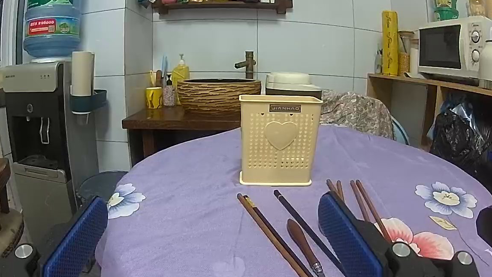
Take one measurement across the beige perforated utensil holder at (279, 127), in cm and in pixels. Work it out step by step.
True span ~ 12.8 cm
Opposite edges: (242, 140), (316, 141)
Span in the image = sqrt((316 - 242)**2 + (141 - 140)**2) = 74 px
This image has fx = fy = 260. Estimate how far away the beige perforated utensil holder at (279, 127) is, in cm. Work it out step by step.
Distance = focal length * true span / span in the image = 260 * 12.8 / 74 = 45.0 cm
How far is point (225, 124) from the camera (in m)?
1.012
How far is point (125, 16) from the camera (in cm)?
102.4
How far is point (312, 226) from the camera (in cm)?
32.2
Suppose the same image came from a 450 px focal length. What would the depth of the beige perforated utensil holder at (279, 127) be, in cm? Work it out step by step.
Distance = focal length * true span / span in the image = 450 * 12.8 / 74 = 77.8 cm
